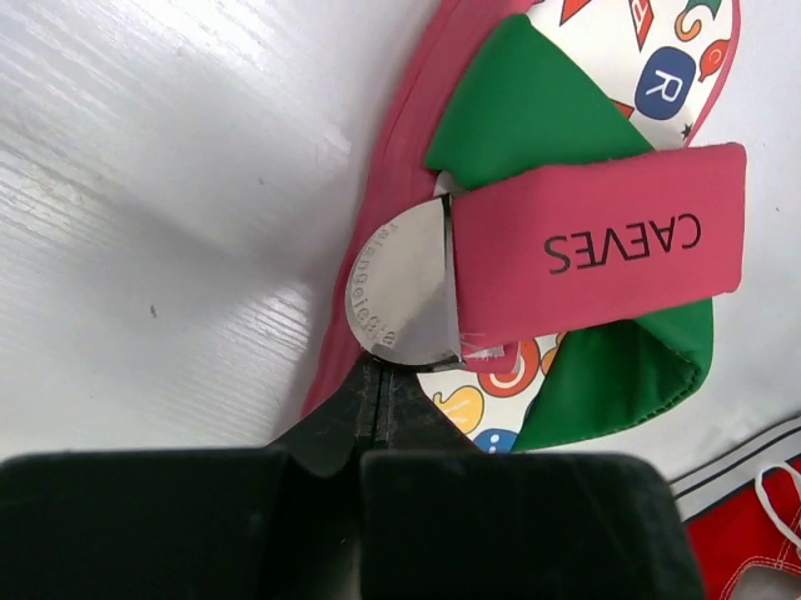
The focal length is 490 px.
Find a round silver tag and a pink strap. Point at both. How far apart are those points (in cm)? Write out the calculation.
Round silver tag: pixel (401, 281), depth ≈ 13.1 cm
Pink strap: pixel (588, 244), depth ≈ 12.7 cm
Difference across the image ≈ 5.0 cm
Depth difference = 13.1 - 12.7 = 0.4 cm
Straight-line distance = √(difference across the image² + depth difference²) = √(5.0² + 0.4²) = 5.0 cm
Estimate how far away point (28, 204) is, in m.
0.132
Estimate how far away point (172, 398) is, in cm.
17.0
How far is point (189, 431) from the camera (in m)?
0.178
